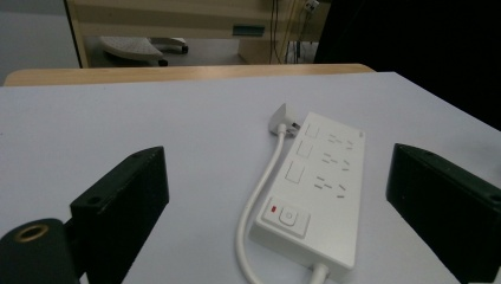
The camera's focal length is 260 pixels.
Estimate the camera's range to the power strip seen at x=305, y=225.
Close to 21.5 centimetres.
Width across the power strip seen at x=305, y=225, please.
It's about 8.5 centimetres across.
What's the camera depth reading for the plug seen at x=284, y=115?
About 33.4 centimetres from the camera.
